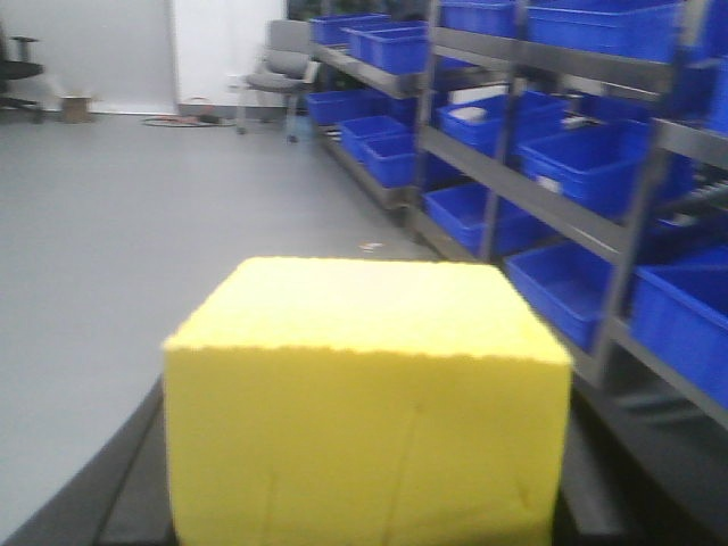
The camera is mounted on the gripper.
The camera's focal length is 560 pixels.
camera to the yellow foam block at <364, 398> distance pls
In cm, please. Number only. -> 7.2
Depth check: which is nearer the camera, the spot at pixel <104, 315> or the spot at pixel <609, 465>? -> spot at pixel <609, 465>
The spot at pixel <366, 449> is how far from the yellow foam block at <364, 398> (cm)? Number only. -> 0.7
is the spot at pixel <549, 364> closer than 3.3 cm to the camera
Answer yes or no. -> No.
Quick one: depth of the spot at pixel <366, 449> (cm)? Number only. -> 7.4
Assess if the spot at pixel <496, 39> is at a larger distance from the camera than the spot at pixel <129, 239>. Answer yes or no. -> No.
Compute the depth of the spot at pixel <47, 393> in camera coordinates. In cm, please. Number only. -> 160.9
